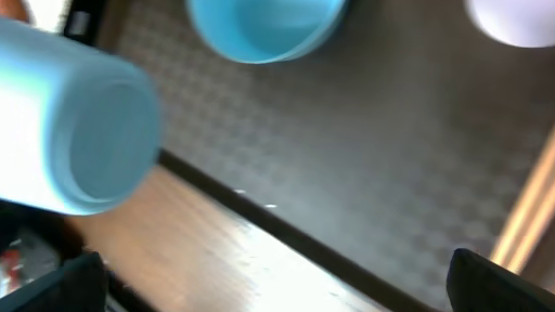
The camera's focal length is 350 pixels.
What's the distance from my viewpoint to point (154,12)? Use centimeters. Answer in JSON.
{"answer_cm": 32.8}

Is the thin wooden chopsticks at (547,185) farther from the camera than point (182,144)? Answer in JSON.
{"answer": false}

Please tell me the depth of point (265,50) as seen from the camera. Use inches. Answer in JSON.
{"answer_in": 11.1}

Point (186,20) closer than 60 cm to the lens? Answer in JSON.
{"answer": true}

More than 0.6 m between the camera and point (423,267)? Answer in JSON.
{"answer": false}

